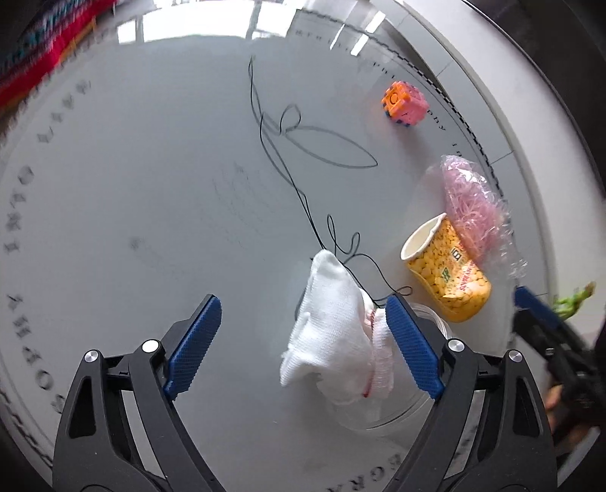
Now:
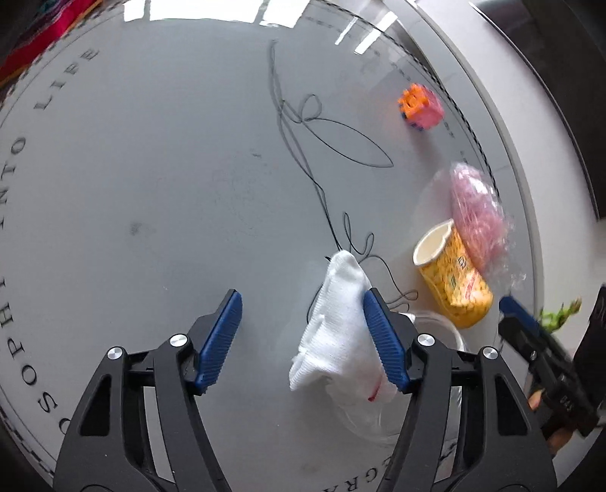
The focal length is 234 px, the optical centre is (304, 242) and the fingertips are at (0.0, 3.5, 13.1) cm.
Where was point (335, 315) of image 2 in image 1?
[318, 310]
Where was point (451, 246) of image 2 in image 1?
[442, 239]
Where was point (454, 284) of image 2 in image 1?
[447, 277]
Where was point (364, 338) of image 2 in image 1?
[350, 332]
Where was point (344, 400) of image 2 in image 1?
[337, 396]
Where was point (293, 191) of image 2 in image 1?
[276, 199]
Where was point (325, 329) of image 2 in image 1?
[310, 325]
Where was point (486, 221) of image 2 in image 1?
[478, 210]
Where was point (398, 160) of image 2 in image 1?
[384, 159]
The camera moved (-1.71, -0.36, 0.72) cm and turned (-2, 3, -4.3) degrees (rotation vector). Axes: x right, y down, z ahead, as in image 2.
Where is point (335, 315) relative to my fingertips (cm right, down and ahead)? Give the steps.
Same point in image 1: (318, 310)
Lens distortion: small
Without the rotation = (318, 310) rotated by (2, -3, 4.3) degrees = (301, 302)
Disparity in x = 301 - 335 = -34 px
Pixels from centre = 301 - 304 = -3 px
Depth = (focal length * move right - pixels from centre * move ahead) / disparity = (234 * (-1.71) - (-3) * 0.72) / (-34) = (-400.14 - (-2.16)) / (-34) = -397.98 / (-34) = 11.7 cm
Right of the camera ≈ 1.6 cm
Down from the camera ≈ 3.8 cm
From the fingertips = (right, down, depth) - fingertips = (1.6, 3.8, 11.7) - (0.0, 3.5, 13.1) = (1.6, 0.3, -1.4) cm
Between the fingers? yes
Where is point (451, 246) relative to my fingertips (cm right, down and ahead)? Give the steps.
Same point in image 1: (442, 239)
Lens distortion: too large to triangulate
Depth by eye ≈ 16.1 cm
Right of the camera ≈ 11.8 cm
Down from the camera ≈ 0.3 cm
From the fingertips = (right, down, depth) - fingertips = (11.8, 0.3, 16.1) - (0.0, 3.5, 13.1) = (11.8, -3.2, 3.0) cm
Between the fingers? no
